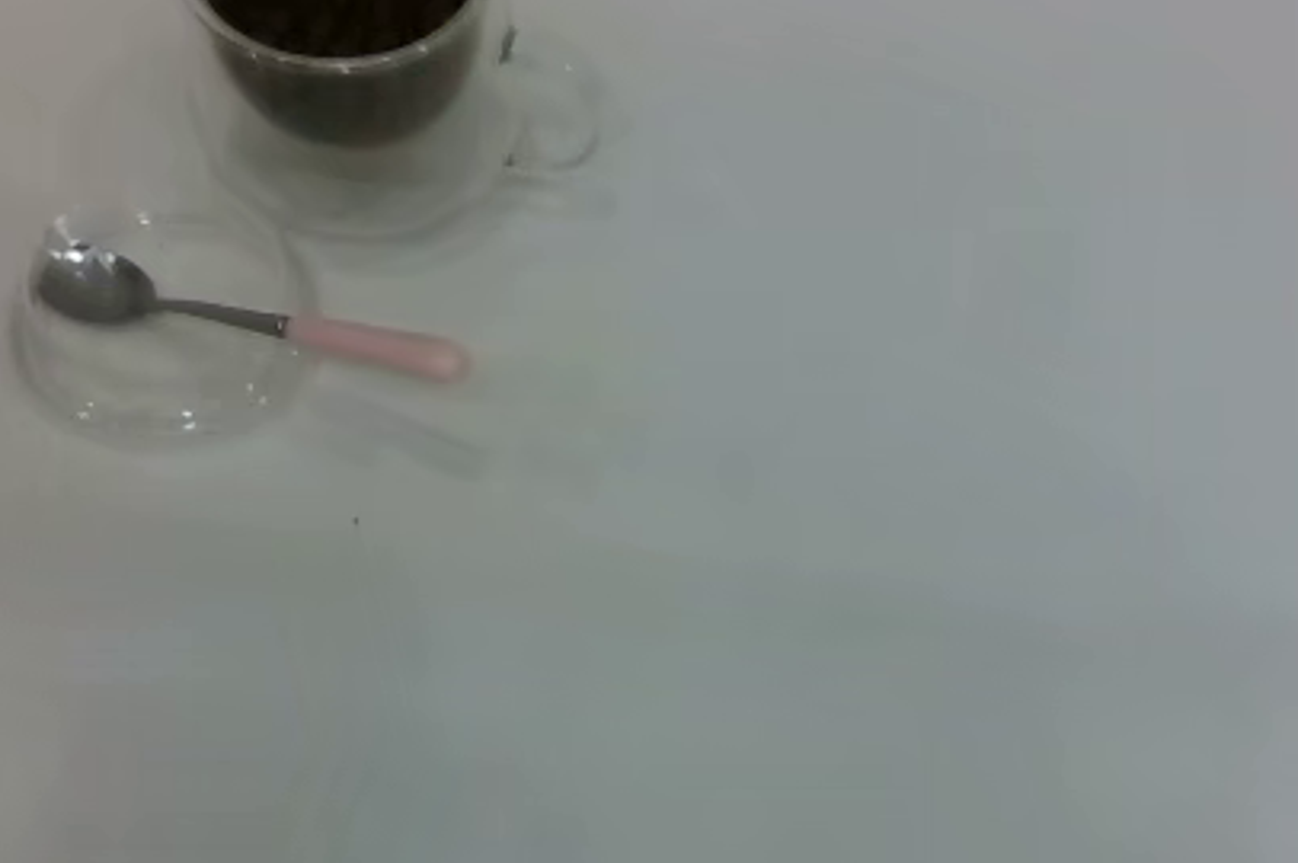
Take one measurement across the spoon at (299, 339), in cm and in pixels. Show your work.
Physical span ≈ 12.5 cm
Opposite edges: (38, 272), (450, 379)
Apparent span = √((450 − 38)² + (379 − 272)²) = 426 px
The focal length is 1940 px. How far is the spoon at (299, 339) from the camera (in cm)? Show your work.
Depth = focal length × physical span ÷ apparent span = 1940 × 12.5 ÷ 426 = 56.9 cm
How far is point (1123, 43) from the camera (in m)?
0.651
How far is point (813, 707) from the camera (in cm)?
52.6
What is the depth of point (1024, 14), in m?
0.655
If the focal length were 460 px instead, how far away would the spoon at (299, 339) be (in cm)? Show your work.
Depth = focal length × physical span ÷ apparent span = 460 × 12.5 ÷ 426 = 13.5 cm
